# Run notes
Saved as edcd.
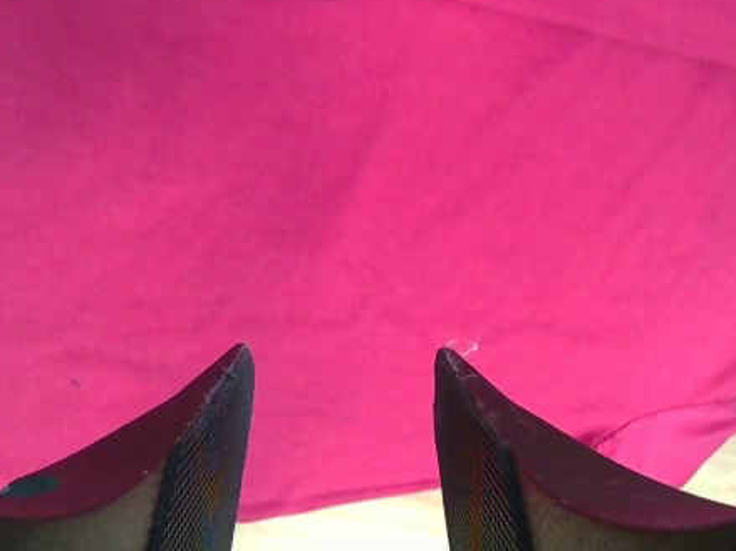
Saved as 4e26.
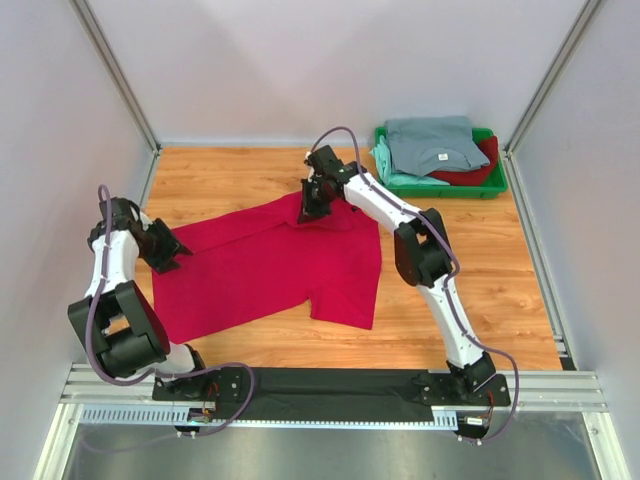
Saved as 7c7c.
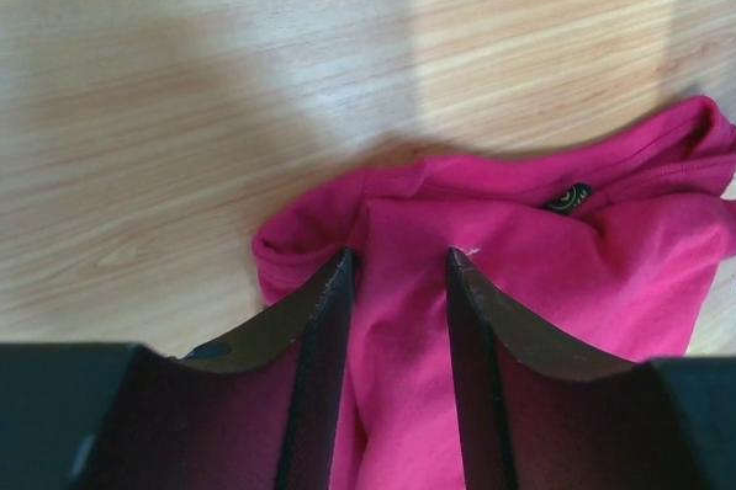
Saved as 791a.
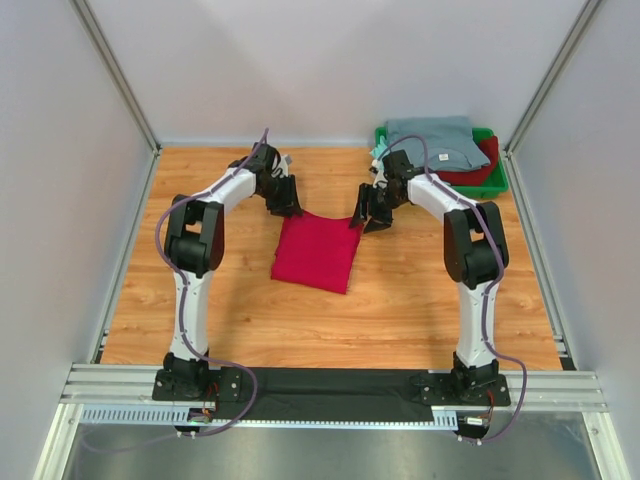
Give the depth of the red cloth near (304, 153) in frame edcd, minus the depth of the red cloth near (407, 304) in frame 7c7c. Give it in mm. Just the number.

72

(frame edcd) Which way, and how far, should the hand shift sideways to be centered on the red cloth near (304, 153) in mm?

left 14

